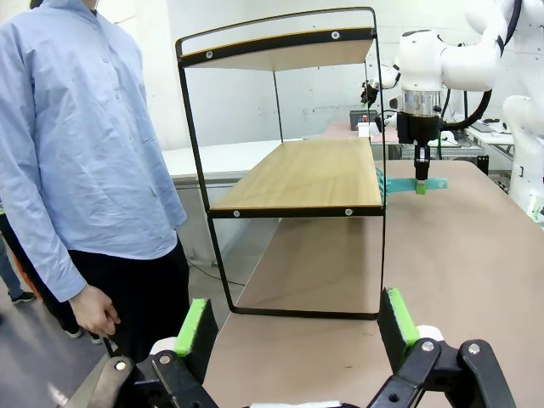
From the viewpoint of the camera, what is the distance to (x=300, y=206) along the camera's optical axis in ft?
1.101

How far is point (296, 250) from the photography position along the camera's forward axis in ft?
1.866

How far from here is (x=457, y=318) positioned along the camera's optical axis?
342 mm

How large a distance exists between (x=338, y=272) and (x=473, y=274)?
0.733 feet

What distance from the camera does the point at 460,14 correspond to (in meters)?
2.415

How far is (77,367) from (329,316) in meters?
1.566

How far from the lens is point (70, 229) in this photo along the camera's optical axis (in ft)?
1.540

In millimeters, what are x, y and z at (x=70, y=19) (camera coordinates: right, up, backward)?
(-400, 385, -396)

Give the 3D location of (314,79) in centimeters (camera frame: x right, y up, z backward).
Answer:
(39.0, 153.6, -310.8)

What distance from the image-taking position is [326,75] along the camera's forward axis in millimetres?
3066

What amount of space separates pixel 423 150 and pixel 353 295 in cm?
32.9

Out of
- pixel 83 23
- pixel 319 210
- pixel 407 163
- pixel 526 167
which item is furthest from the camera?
pixel 407 163

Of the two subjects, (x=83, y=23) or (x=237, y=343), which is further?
(x=83, y=23)

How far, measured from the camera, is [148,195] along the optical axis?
58.6 cm

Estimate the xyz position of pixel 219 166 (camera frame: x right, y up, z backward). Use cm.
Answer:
(-25.2, 23.1, -128.8)

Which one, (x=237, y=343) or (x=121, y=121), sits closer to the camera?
(x=237, y=343)

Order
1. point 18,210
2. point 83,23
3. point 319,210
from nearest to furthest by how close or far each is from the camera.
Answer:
point 319,210, point 18,210, point 83,23

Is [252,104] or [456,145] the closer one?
[456,145]

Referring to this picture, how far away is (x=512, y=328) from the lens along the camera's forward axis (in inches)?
11.65

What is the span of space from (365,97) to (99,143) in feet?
6.247

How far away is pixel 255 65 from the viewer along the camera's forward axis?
15.31 inches

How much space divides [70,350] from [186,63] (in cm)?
178.3

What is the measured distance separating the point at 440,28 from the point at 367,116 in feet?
6.302
